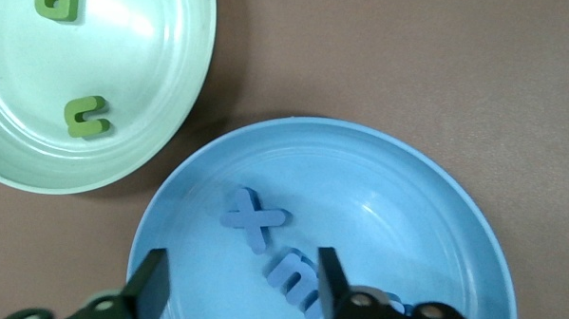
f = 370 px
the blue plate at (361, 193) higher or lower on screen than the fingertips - higher
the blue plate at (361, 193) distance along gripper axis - 4.0 cm
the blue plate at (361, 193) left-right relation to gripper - right
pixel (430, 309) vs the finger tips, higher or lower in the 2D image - lower
